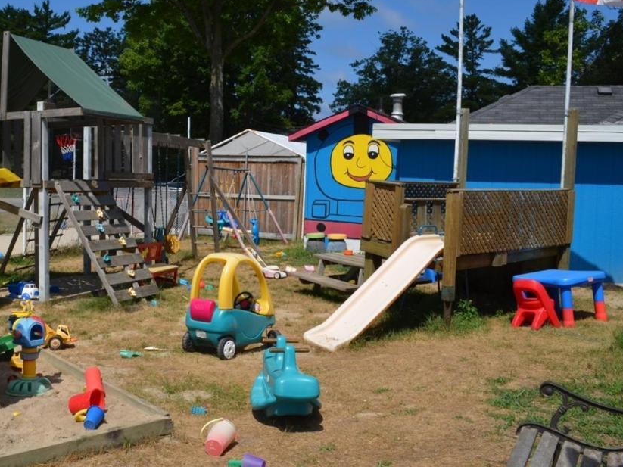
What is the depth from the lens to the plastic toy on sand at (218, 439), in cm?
520.3
